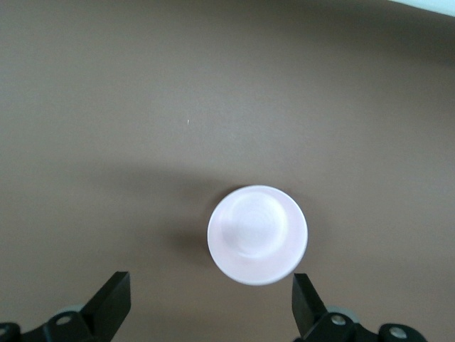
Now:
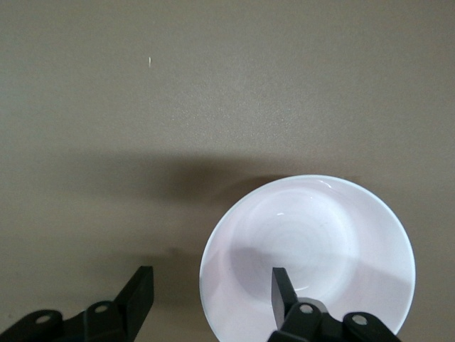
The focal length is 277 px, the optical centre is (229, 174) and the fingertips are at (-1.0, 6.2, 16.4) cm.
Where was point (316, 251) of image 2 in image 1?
[266, 225]
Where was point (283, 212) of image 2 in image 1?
[250, 205]
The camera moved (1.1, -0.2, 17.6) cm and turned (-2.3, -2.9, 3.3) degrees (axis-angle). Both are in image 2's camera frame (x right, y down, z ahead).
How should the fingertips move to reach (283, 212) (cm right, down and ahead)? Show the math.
Same point in image 1: (250, 205)
Lens distortion: small
Without the rotation = (250, 205) rotated by (2.3, 2.9, -3.3) degrees = (265, 192)
Parallax in y = 192 - 212 = -20 px
Pixels from centre = 192 - 174 = 18 px
Depth = (focal length × move down - pixels from centre × move ahead) / parallax = (277 × (-0.2) - 18 × 17.6) / (-20) = (-55.4 - 316.8) / (-20) = -372.2 / (-20) = 18.6 cm
Right of the camera = (x - centre x) × depth / focal length = (283 - 229) × 18.6 / 277 = 3.6 cm
Down from the camera = (y - centre y) × depth / focal length = (212 - 174) × 18.6 / 277 = 2.6 cm
From the fingertips = (right, down, depth) - fingertips = (3.6, 2.6, 18.6) - (-1.0, 6.2, 16.4) = (4.6, -3.6, 2.2) cm
Would the fingertips close on that exact spot? no
